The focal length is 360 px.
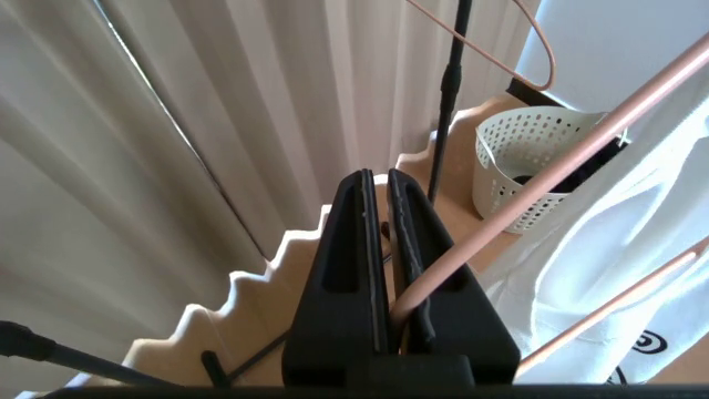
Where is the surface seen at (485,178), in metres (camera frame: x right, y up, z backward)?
(0.454, 0.070, -1.199)

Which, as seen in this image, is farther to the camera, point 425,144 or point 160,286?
point 425,144

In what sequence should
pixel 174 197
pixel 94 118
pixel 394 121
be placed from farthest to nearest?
pixel 394 121 → pixel 174 197 → pixel 94 118

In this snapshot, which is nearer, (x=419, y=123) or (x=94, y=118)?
(x=94, y=118)

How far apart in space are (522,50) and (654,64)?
0.391m

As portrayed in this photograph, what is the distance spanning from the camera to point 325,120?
97.5cm

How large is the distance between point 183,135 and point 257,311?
0.696 m

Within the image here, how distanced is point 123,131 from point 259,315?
757 mm

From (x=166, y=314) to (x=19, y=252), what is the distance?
0.510 meters

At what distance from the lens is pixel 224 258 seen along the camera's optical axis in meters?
1.124

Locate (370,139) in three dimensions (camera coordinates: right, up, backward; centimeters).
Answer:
(6.5, 19.3, -114.2)

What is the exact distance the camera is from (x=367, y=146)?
1.163 metres

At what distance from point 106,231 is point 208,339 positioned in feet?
1.828

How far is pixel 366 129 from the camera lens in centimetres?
109.6

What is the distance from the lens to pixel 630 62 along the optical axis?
1.029m

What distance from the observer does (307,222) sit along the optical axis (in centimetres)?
126.1

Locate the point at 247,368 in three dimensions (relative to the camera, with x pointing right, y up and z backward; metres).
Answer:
(-0.321, -0.529, -1.122)

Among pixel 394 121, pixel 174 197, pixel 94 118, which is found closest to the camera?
pixel 94 118

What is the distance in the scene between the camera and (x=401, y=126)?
119.2cm

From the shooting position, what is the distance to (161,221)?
87.9cm

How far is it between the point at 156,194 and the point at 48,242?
0.217 meters

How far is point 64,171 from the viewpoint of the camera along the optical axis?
0.653 metres
